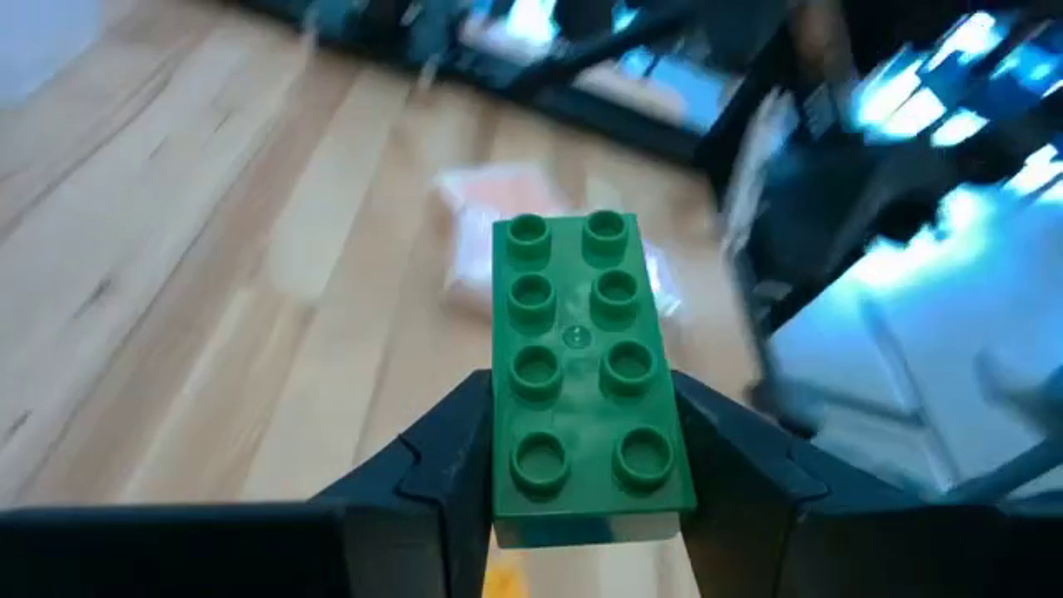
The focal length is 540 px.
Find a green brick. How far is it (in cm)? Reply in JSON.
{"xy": [585, 357], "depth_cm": 9.7}
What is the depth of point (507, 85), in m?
0.520
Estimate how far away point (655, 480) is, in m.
0.080
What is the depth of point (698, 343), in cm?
40.8
